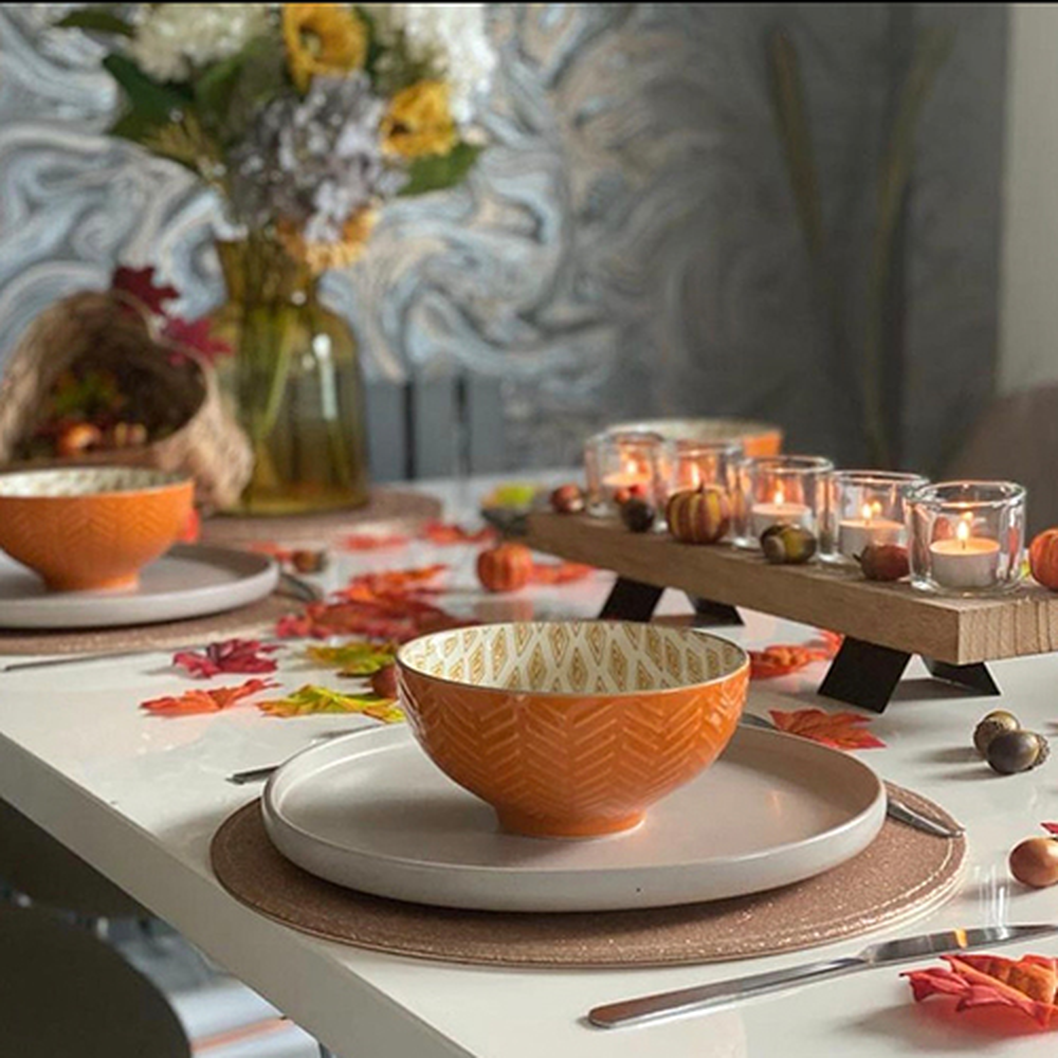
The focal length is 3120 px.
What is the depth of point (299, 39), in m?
2.41
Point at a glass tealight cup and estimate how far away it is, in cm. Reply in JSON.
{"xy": [968, 536], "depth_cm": 168.7}
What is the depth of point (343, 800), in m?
1.47
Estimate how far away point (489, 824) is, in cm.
144.2
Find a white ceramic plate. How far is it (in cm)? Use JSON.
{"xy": [650, 864], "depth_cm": 135.0}
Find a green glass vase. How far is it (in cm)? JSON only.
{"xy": [290, 384], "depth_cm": 254.4}
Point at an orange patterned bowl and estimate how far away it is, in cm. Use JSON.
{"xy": [572, 718], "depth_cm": 136.5}
